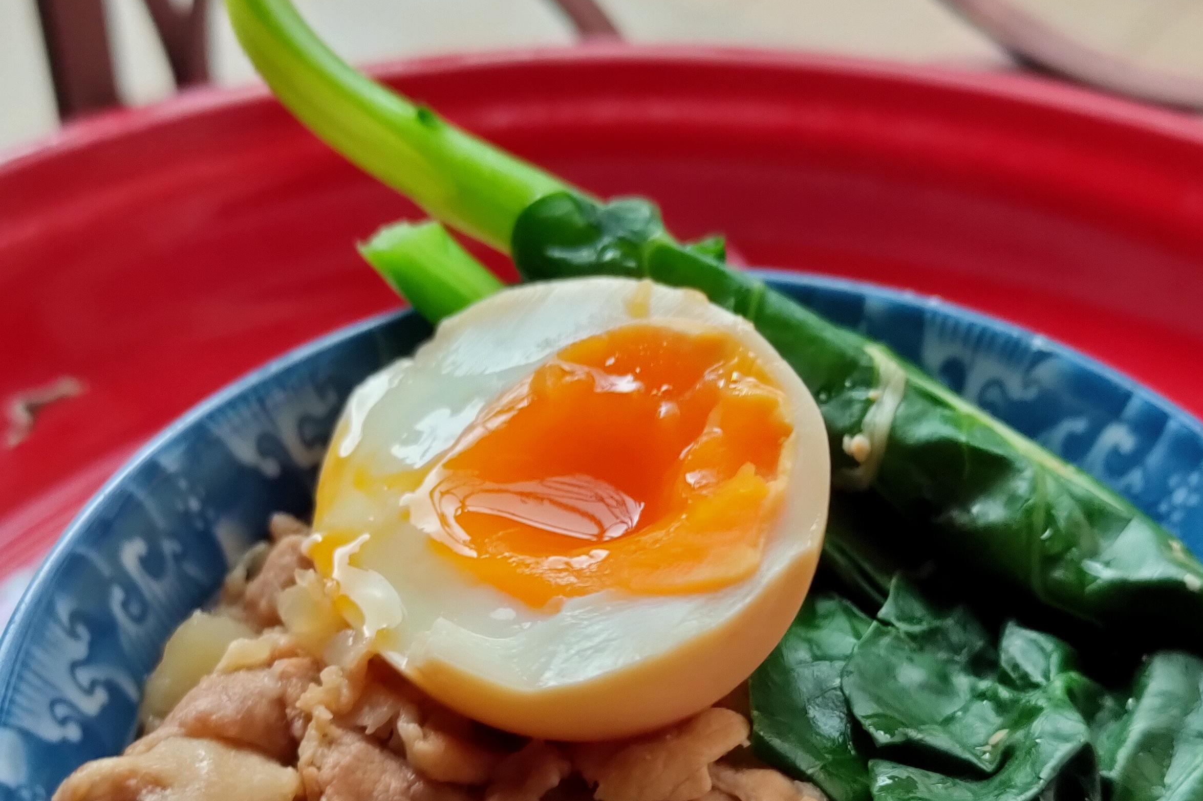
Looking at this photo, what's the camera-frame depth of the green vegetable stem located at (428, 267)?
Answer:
22 cm
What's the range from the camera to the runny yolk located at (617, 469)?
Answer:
19 cm
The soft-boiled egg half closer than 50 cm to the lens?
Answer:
yes
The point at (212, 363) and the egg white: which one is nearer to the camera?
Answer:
the egg white
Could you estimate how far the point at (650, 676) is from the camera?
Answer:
18 cm
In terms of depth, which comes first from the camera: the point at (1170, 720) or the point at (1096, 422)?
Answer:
the point at (1170, 720)
